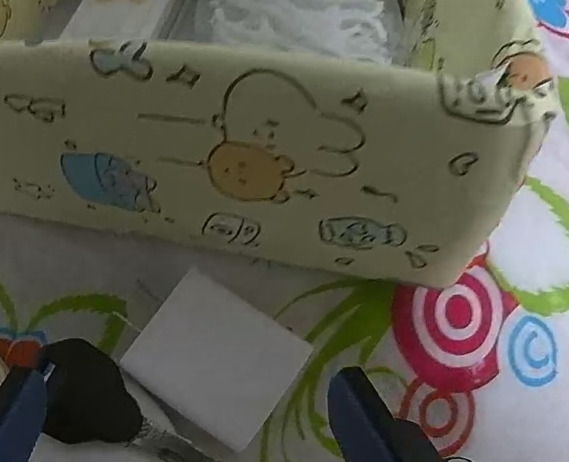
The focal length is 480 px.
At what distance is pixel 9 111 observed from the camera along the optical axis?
0.095 metres

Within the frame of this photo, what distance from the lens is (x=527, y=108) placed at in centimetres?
8.1

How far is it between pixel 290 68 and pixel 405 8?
0.461 ft

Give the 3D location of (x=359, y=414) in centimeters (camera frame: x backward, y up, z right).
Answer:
(-9.4, -3.8, 1.7)

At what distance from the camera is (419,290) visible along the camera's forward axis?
17.1 centimetres

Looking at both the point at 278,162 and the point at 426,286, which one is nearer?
the point at 278,162

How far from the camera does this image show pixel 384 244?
0.426 ft

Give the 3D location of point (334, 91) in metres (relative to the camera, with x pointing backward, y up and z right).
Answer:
(-0.082, 0.025, 0.010)

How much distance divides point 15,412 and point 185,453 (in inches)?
2.21

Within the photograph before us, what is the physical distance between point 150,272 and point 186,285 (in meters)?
0.032

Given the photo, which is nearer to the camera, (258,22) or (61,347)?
(61,347)

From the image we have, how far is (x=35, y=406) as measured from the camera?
90 mm

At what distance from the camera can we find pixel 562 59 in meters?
0.234

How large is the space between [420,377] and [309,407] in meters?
0.041

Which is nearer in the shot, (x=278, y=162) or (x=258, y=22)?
(x=278, y=162)

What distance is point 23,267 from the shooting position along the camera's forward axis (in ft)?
0.532

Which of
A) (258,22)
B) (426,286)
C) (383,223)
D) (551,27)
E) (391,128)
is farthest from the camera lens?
(551,27)

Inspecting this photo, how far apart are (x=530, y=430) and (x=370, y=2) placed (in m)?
0.184

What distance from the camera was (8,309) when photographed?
155mm

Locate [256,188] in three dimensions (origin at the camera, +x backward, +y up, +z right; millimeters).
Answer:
(-114, 10, -7)

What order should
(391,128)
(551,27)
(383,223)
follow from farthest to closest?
(551,27)
(383,223)
(391,128)

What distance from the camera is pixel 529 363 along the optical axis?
162 millimetres

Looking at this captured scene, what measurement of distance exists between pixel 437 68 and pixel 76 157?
115mm
